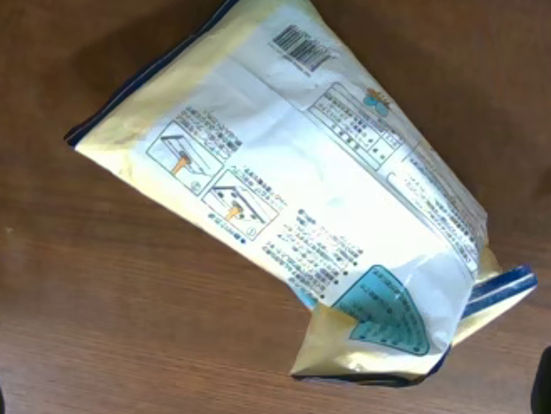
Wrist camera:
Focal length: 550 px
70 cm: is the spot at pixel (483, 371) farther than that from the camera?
no
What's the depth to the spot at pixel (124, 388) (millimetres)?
roughly 306 mm
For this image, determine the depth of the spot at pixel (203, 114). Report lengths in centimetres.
roughly 24.0 cm
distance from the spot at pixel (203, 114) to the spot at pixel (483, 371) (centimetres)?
roughly 20.2 cm
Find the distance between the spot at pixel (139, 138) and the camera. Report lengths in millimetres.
roughly 241 mm
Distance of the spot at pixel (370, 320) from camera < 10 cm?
no
